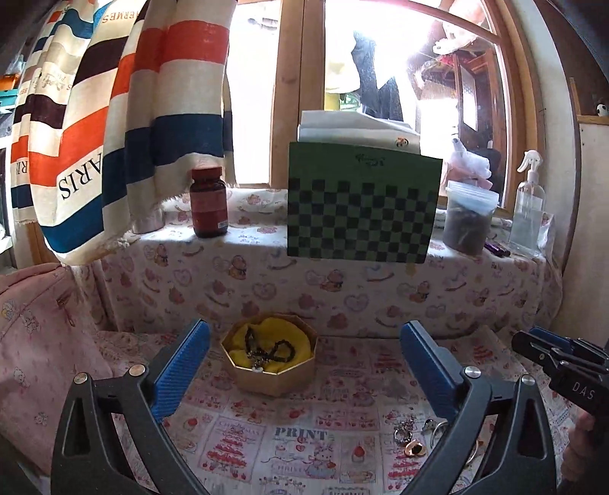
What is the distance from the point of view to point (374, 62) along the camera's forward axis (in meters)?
0.601

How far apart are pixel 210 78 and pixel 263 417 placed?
41.6cm

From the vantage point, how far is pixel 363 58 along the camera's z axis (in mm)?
569

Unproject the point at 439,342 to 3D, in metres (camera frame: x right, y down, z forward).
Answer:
(0.229, 0.148, 0.326)

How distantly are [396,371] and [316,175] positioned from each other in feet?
0.893

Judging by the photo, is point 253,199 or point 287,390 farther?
point 253,199

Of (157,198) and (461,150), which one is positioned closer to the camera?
(157,198)

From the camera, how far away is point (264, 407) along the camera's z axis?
0.732ft

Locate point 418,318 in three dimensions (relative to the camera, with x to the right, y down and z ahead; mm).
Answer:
(183, 103, 330)

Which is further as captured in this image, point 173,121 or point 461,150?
point 461,150

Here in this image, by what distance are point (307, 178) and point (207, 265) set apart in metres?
0.190

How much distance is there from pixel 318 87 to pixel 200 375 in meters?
0.512

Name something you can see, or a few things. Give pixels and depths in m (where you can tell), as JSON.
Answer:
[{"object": "striped curtain", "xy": [126, 126], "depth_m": 0.186}, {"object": "red-brown bottle", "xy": [208, 202], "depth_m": 0.306}, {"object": "dark bead necklace", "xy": [268, 355]}, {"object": "pink bag", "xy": [42, 343]}]

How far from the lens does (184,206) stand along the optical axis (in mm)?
396

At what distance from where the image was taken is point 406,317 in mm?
331

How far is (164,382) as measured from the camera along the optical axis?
0.202ft

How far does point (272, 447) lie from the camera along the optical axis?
171 mm

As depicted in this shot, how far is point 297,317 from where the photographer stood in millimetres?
329
